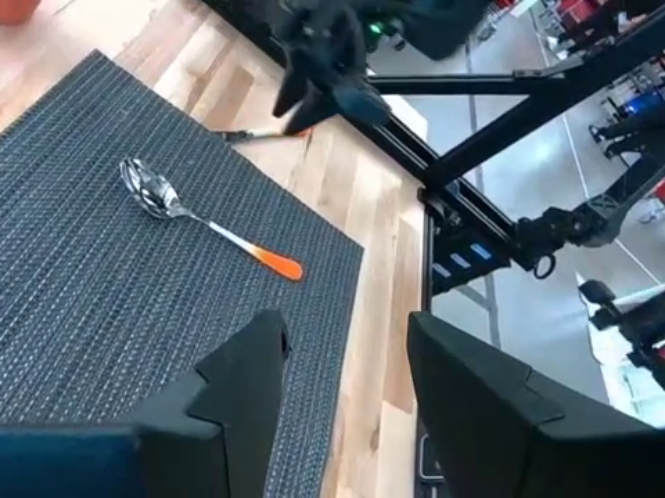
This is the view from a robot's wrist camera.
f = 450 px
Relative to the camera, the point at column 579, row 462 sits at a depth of 5.1 centimetres.
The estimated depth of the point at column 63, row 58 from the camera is 39.1 centimetres.
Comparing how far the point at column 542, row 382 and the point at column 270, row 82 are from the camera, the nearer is the point at column 542, row 382.
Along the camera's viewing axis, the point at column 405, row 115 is 79.2 centimetres out.
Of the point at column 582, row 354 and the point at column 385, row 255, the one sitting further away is the point at column 582, row 354.
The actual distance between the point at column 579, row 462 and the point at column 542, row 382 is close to 2.1 centimetres.
